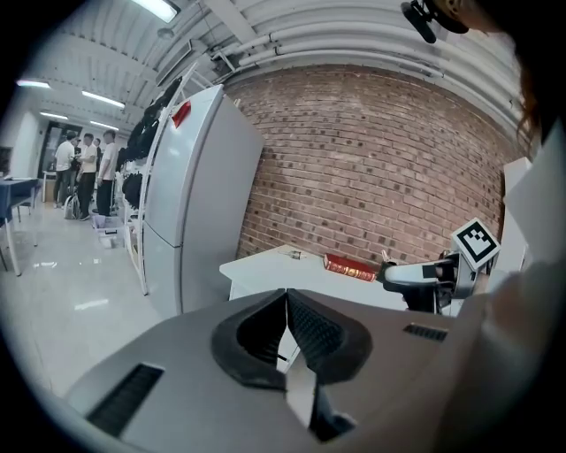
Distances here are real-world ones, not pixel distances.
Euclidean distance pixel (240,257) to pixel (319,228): 0.72 metres
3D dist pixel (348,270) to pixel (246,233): 0.82 metres
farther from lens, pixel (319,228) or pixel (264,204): pixel (264,204)
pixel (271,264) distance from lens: 0.57 metres
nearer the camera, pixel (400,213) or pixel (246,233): pixel (400,213)
